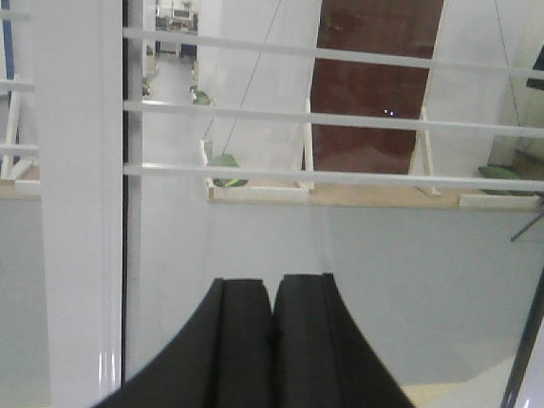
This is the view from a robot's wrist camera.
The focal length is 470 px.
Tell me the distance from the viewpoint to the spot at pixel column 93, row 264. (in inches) 19.8 in
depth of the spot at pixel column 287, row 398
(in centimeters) 7.8 cm
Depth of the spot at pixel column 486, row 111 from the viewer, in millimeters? 542 mm
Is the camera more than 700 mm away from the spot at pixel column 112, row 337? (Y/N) N
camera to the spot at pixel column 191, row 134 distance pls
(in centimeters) 48.9 cm
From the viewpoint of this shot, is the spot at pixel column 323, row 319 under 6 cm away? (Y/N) N
